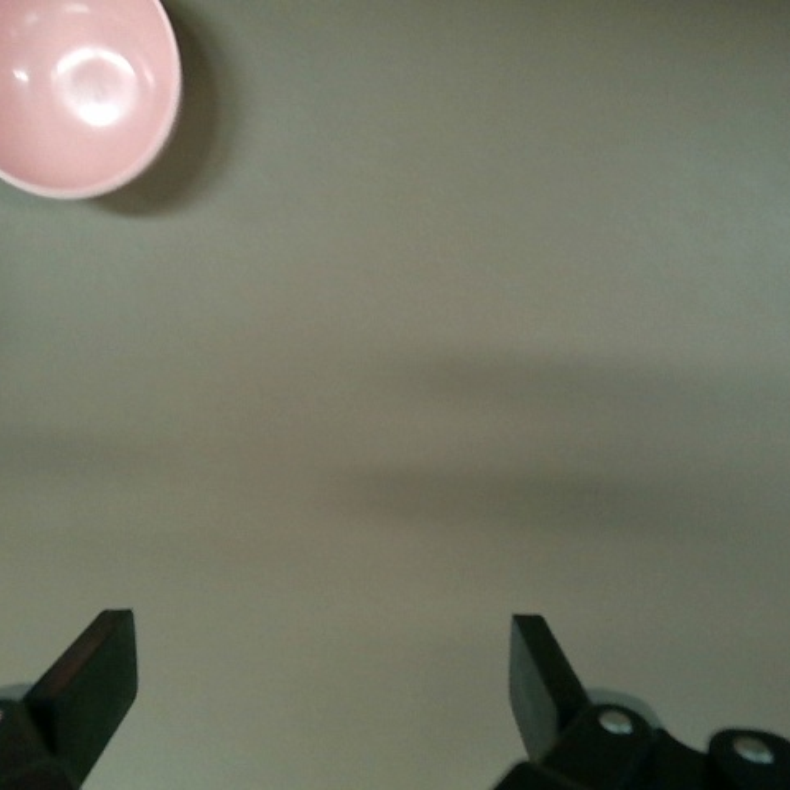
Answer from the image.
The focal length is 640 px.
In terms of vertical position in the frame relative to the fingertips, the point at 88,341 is further up.
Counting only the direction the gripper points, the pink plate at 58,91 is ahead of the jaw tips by 25.6 cm.
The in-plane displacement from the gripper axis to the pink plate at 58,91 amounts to 18.0 cm left and 22.2 cm up.
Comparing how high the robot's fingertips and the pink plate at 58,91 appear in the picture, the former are lower.
